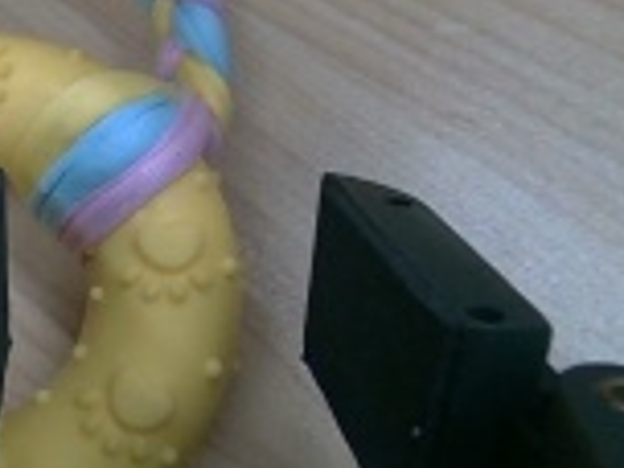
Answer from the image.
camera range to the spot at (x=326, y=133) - 138 mm.
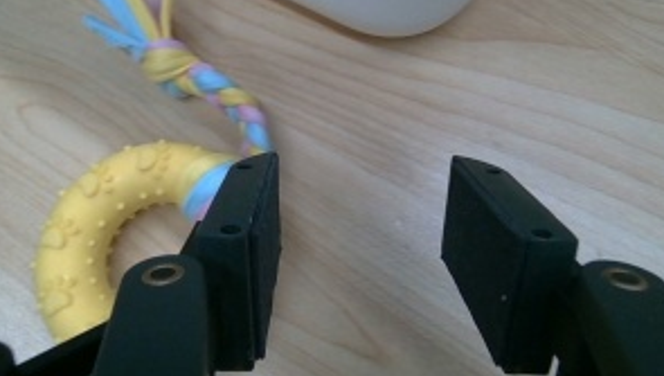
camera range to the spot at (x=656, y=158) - 168 mm.
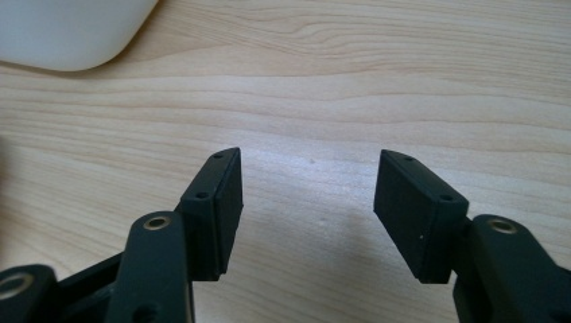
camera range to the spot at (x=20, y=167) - 140 mm.
